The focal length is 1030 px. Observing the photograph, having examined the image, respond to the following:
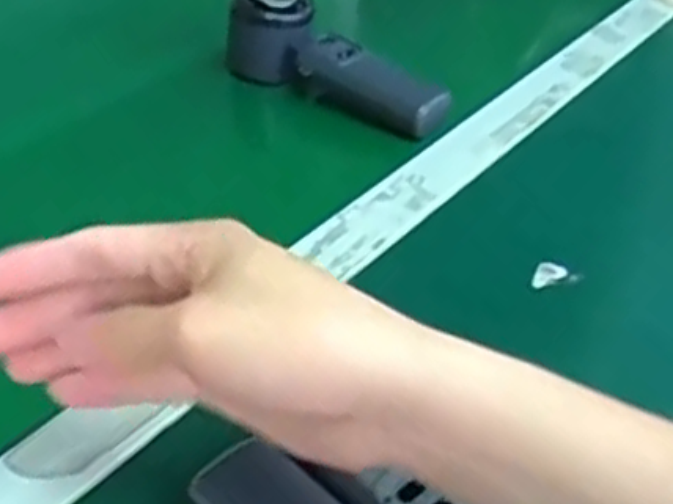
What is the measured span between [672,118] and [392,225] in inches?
8.95

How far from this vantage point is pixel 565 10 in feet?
6.007

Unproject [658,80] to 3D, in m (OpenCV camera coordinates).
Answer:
(0.227, -0.121, 0.711)

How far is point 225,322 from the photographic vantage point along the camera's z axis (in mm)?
327

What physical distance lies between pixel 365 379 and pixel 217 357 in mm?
47

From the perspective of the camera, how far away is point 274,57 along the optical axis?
69.8 cm

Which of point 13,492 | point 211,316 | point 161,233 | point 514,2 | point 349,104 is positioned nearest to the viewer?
point 211,316

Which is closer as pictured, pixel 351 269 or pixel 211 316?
pixel 211 316

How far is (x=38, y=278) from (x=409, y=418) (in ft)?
0.463

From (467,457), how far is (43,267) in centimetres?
16.2

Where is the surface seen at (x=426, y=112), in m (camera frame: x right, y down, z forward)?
(0.057, -0.088, 0.644)

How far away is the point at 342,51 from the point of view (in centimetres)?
67.7

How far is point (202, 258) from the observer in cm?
35.7

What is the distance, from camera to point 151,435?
440 millimetres

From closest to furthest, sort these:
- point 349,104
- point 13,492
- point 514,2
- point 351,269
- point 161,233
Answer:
point 161,233, point 13,492, point 351,269, point 349,104, point 514,2

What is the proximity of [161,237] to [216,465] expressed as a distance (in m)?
0.101

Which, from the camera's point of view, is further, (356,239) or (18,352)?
(356,239)

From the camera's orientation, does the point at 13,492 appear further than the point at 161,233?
Yes

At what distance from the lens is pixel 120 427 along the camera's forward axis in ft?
1.459

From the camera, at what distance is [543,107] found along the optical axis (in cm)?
68.8

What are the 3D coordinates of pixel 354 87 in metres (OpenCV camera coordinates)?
(0.012, -0.106, 0.667)

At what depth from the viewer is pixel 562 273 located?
1.791ft

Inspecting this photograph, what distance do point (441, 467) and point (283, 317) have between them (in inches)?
2.81
